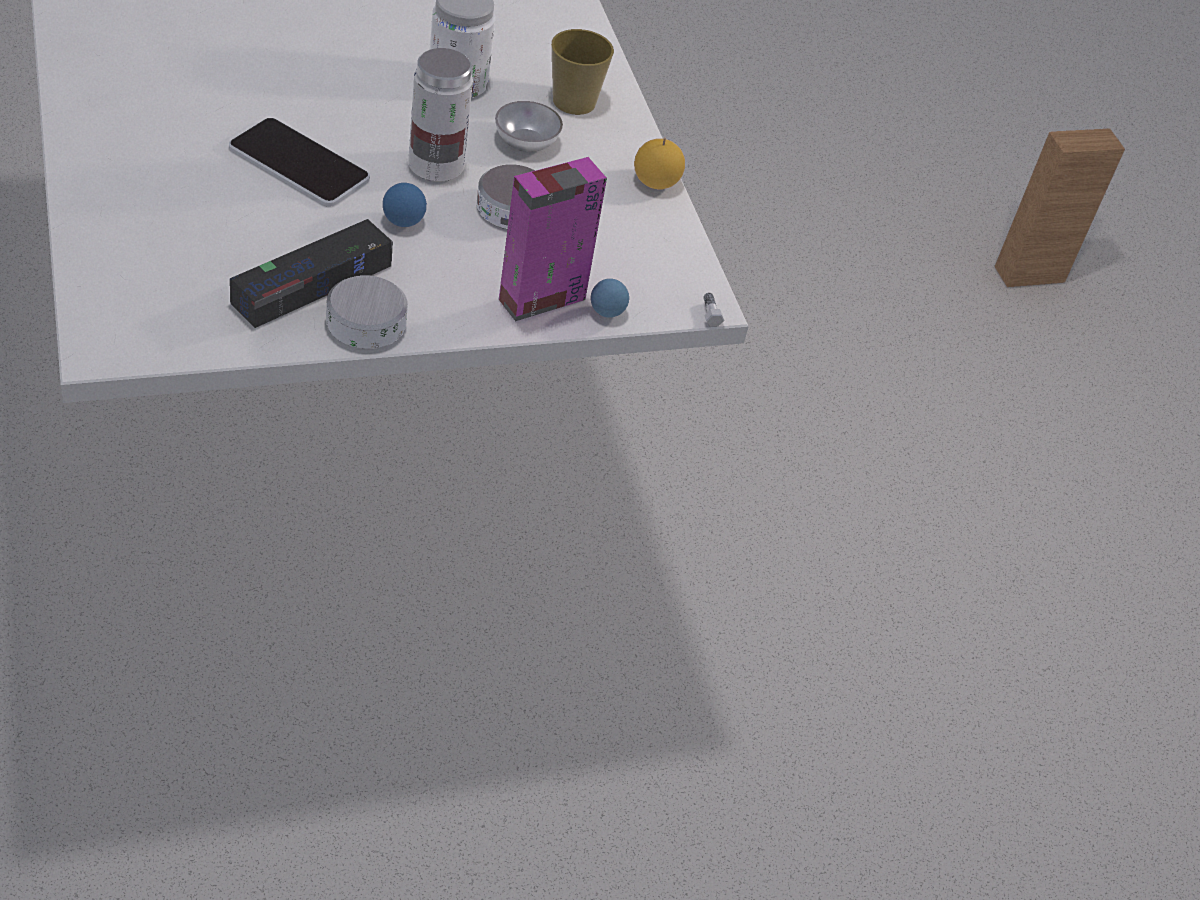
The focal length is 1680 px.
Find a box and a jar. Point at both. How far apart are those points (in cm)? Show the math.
Box: pixel (309, 272), depth ≈ 178.5 cm
Jar: pixel (440, 114), depth ≈ 189.9 cm
Gap across the image ≈ 23.0 cm
Depth gap = 189.9 - 178.5 = 11.4 cm
Distance = sqrt(gap across the image^2 + depth gap^2) = sqrt(23.0^2 + 11.4^2) = 25.7 cm
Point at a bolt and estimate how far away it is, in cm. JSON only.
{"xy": [712, 311], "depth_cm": 186.0}
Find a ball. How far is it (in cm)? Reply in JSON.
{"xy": [404, 204], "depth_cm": 187.6}
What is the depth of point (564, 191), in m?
1.726
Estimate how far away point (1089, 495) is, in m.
2.823
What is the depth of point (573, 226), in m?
1.772
